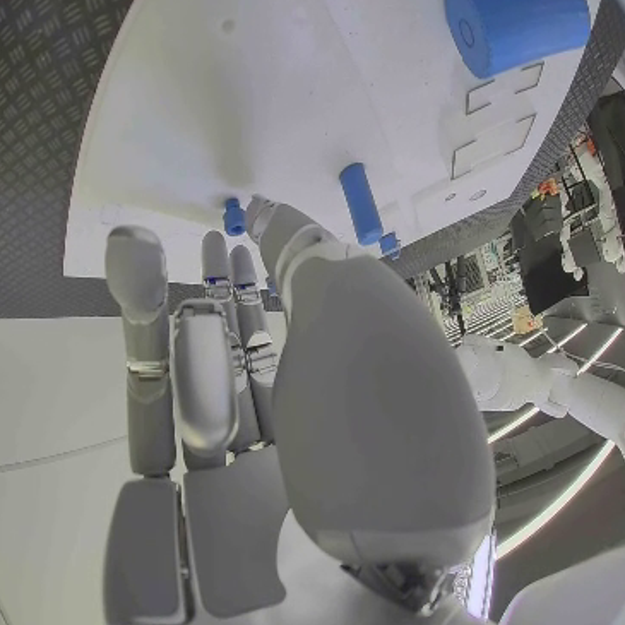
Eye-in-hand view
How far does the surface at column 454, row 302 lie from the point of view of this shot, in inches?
Approximately 30.1 inches.

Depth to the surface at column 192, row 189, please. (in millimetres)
The depth is 115 millimetres.

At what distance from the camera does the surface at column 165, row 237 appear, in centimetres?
14.6 centimetres or so.

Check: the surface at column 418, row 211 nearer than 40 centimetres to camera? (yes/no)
Yes.

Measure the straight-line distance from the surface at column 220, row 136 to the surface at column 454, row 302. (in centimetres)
Looks like 88.3 centimetres.

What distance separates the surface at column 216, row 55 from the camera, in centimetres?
5.8 centimetres.

